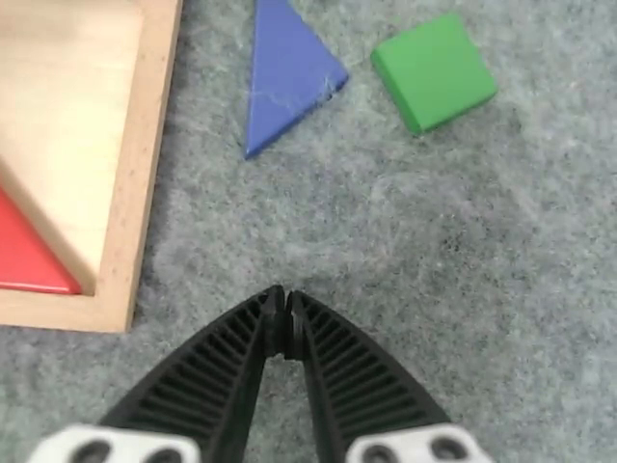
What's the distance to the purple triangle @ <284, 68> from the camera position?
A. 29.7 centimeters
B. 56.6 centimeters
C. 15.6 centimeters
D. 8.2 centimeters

C

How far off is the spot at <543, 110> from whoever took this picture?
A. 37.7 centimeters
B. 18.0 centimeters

B

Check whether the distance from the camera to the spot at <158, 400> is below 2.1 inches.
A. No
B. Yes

A

